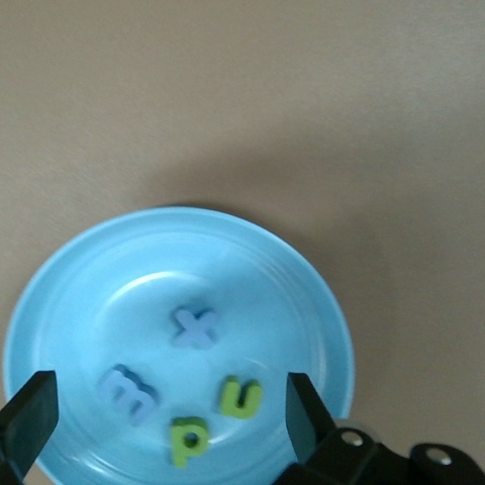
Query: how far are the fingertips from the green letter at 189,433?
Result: 10.5 centimetres.
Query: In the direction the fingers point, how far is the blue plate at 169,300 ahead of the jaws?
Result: 7.7 centimetres.
